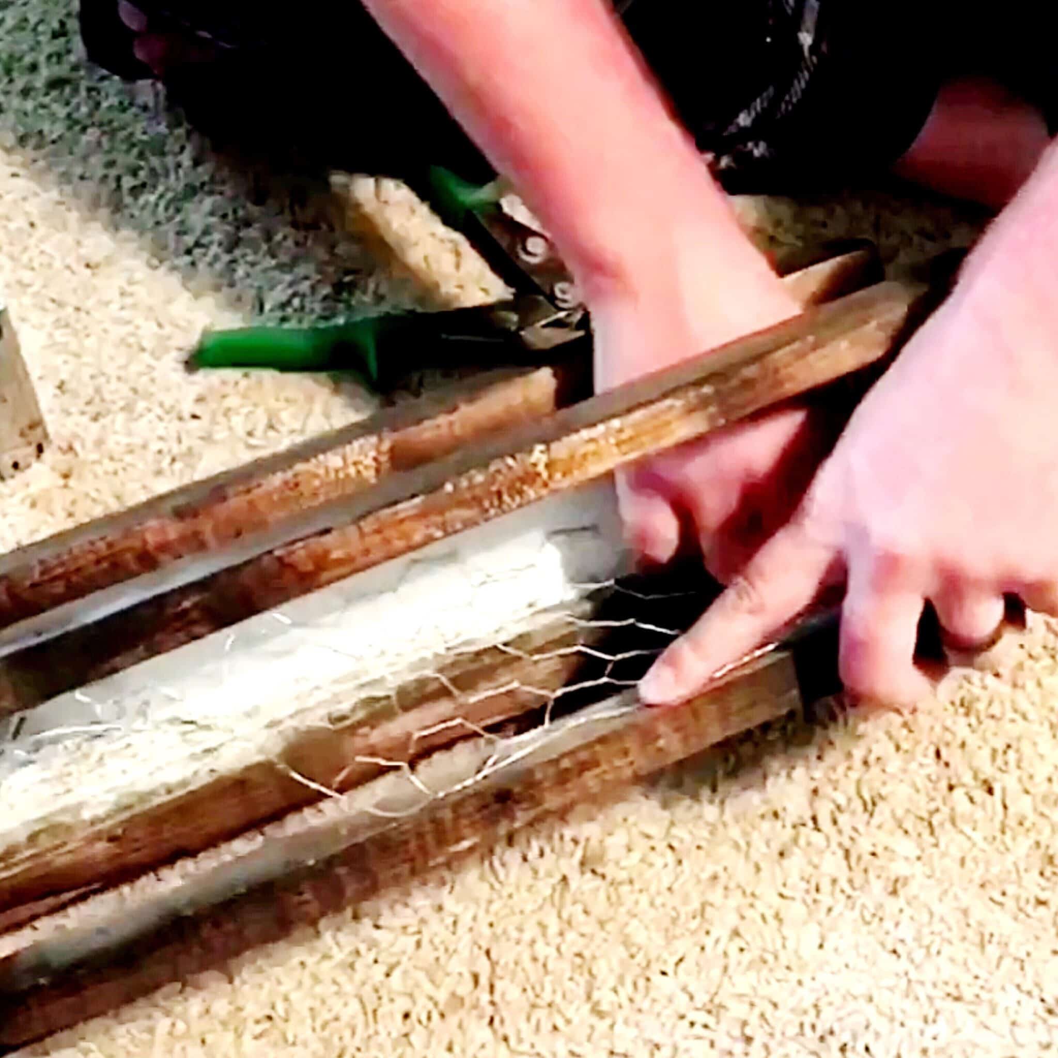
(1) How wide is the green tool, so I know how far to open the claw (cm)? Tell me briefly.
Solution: Best guess: 9 centimeters.
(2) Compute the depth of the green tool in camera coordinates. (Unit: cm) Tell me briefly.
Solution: 134 centimeters.
